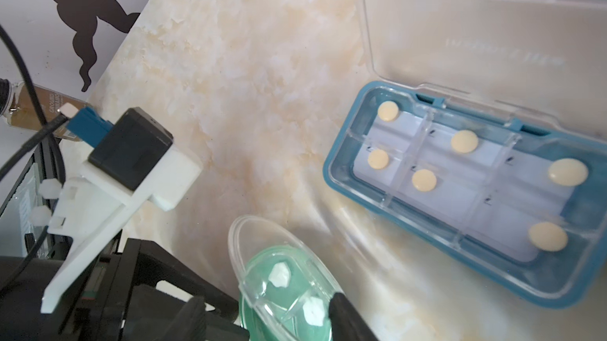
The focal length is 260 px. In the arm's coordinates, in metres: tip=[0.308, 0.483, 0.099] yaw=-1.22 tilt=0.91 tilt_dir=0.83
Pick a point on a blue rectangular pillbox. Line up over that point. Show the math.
Blue rectangular pillbox: pixel (485, 196)
Where the gripper would land: (332, 292)
Gap right in the image ≈ 0.079 m
Gap up in the image ≈ 0.045 m
Image right, in the arm's axes = (cos(yaw), sin(yaw)) = (cos(-1.22), sin(-1.22)) = (0.344, -0.939)
Image up, in the arm's axes = (-sin(yaw), cos(yaw)) = (0.939, 0.344)
Move = gap right × image right + gap up × image up = 0.079 × (0.344, -0.939) + 0.045 × (0.939, 0.344) = (0.069, -0.059) m
Target = tip + move = (0.308, 0.483) + (0.069, -0.059) = (0.377, 0.424) m
Length of the move = √(0.069² + (-0.059)²) = 0.091 m
Lined up to begin with (within 0.02 m)? 0.091 ≥ 0.02, so no
